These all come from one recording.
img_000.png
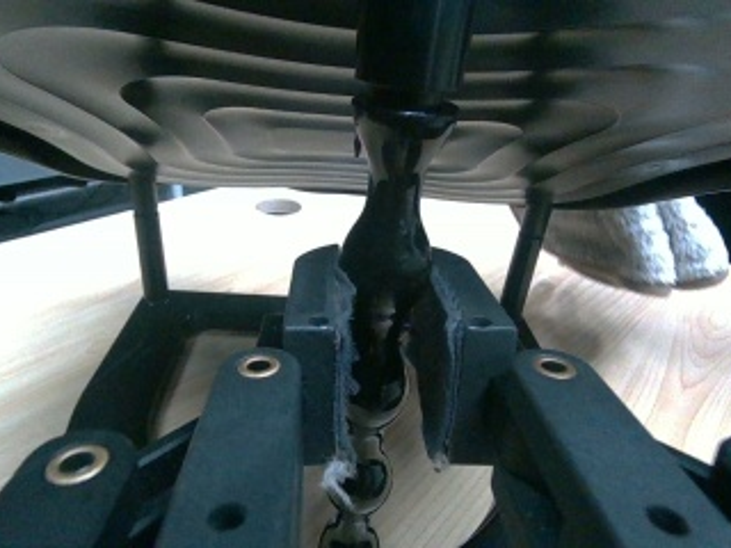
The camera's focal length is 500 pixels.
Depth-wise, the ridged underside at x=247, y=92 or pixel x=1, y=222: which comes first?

the ridged underside at x=247, y=92

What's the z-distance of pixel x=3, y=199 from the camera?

183.1 cm

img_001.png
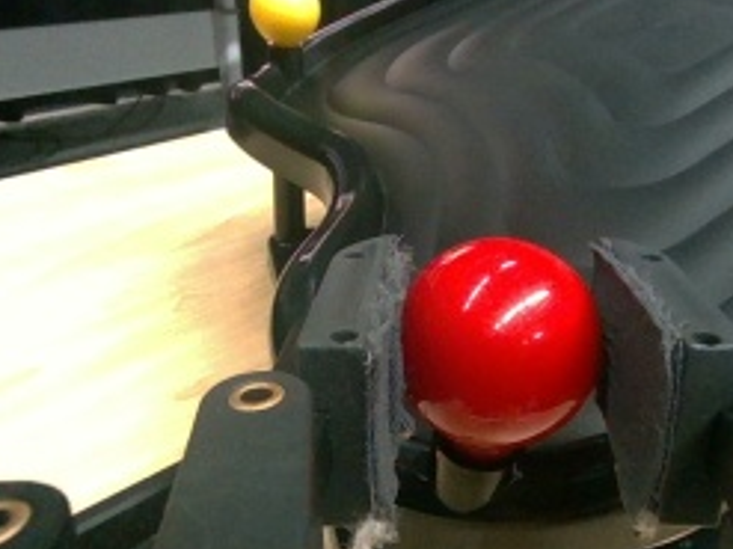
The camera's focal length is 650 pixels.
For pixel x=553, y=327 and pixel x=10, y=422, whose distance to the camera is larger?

pixel x=10, y=422

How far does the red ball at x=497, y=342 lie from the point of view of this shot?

8.5 cm

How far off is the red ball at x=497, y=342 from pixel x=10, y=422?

24.2 cm

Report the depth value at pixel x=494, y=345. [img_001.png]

8.5 cm

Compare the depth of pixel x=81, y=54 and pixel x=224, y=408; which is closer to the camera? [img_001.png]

pixel x=224, y=408

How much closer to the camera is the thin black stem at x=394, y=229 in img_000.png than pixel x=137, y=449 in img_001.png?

16.6 cm

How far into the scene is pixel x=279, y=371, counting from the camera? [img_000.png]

7.2 cm

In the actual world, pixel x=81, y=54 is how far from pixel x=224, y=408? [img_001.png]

176.0 cm

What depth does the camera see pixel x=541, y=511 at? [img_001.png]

11.0 cm

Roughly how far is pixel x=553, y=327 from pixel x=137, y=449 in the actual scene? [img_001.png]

20.9 cm

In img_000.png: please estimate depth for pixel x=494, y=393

8.0 cm

